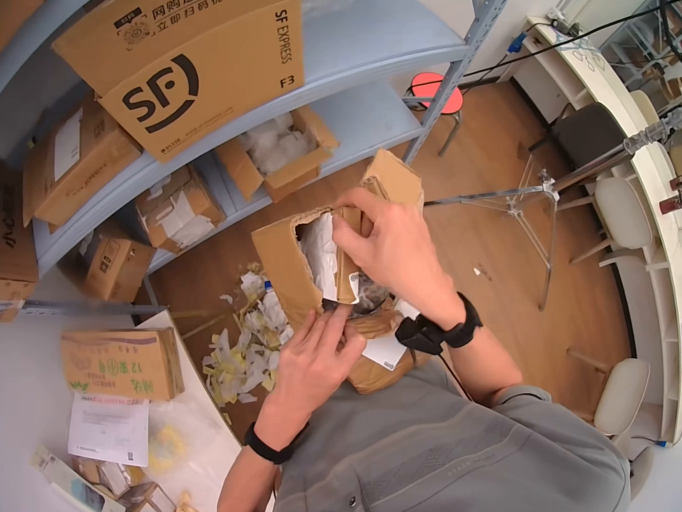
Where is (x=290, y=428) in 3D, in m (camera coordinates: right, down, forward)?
(-0.064, 0.214, 0.318)

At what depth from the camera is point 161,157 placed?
0.42m

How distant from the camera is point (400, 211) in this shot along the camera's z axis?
28.2 cm

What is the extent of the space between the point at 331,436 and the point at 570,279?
6.443 ft

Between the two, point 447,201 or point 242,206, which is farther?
point 447,201

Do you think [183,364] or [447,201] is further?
[447,201]

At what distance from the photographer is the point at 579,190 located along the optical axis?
144.4cm

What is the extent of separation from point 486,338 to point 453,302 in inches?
3.08

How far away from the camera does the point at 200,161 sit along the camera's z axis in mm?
867

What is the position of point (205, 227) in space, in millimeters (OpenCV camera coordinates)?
(-394, -84, 791)

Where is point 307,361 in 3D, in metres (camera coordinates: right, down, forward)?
(-0.036, 0.114, 0.304)

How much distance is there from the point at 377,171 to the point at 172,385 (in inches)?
28.60

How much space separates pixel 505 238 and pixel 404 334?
150.9 centimetres

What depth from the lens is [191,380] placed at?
2.346 ft

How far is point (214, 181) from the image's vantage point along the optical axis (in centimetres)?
87.1

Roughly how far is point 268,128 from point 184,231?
36.8 centimetres

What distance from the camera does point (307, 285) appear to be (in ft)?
1.21

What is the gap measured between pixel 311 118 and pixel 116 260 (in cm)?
68.0

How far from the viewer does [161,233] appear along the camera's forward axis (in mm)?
688

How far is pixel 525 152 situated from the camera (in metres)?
1.63
